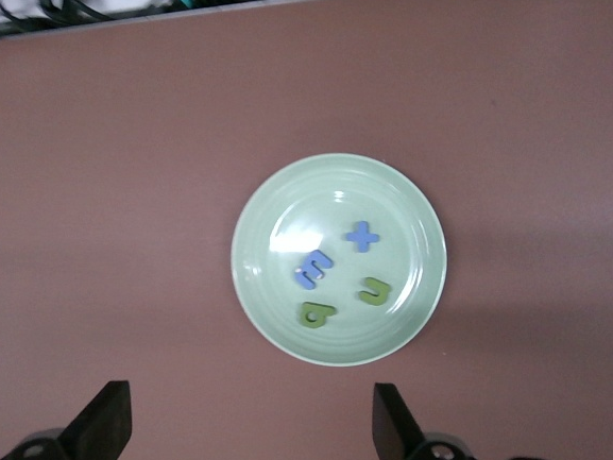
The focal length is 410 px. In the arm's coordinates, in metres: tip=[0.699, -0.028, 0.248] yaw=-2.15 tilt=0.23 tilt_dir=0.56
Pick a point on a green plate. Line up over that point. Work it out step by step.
Green plate: at (285, 203)
Spot straight below the gripper: (319, 313)
Gap right in the image ≈ -0.031 m
Gap up in the image ≈ 0.110 m
Image right, in the arm's axes = (cos(yaw), sin(yaw)) = (cos(-2.15), sin(-2.15)) = (-0.547, -0.837)
Image up, in the arm's axes = (-sin(yaw), cos(yaw)) = (0.837, -0.547)
Move = gap right × image right + gap up × image up = -0.031 × (-0.547, -0.837) + 0.110 × (0.837, -0.547) = (0.109, -0.034) m
Target = tip + move = (0.699, -0.028) + (0.109, -0.034) = (0.808, -0.062) m
Length of the move = √(0.109² + (-0.034)²) = 0.114 m
Lined up before moving (within 0.02 m)? 0.114 ≥ 0.02, so no
